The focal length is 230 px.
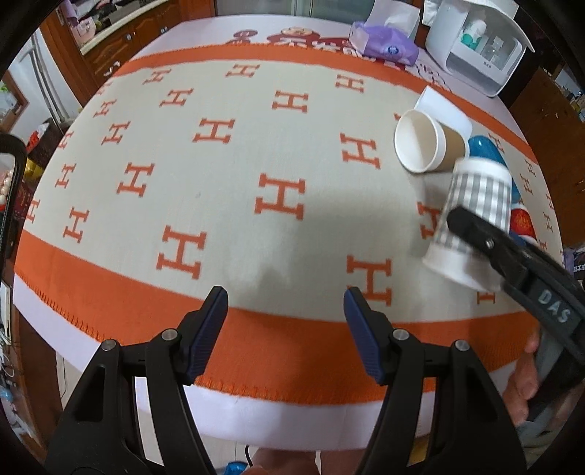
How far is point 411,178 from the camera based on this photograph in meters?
0.235

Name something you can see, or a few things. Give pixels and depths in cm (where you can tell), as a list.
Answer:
- white appliance (479, 43)
- purple tissue pack (383, 42)
- orange H-patterned cloth (219, 164): 22.5 cm
- brown sleeved paper cup (426, 142): 20.1 cm
- blue cup (486, 150)

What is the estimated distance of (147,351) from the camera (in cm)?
6.2

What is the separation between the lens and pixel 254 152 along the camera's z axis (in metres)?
0.232

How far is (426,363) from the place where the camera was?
0.056 metres

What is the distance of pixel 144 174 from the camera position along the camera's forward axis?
0.217 m

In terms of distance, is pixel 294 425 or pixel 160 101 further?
pixel 160 101

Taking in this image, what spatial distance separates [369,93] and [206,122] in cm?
25.2

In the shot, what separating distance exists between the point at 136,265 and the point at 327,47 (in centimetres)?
51.6

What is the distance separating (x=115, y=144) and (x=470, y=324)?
1.686ft

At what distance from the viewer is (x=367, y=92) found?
0.291 m

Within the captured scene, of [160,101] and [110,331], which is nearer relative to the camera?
[110,331]

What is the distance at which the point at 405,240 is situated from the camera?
0.679 ft

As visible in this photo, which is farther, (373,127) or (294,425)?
(373,127)

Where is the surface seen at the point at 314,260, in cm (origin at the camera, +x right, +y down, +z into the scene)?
(2.4, 2.4, 19.6)

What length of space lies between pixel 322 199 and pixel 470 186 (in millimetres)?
138

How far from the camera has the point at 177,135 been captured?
0.784 ft

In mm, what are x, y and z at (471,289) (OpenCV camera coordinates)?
(214, 65, 191)
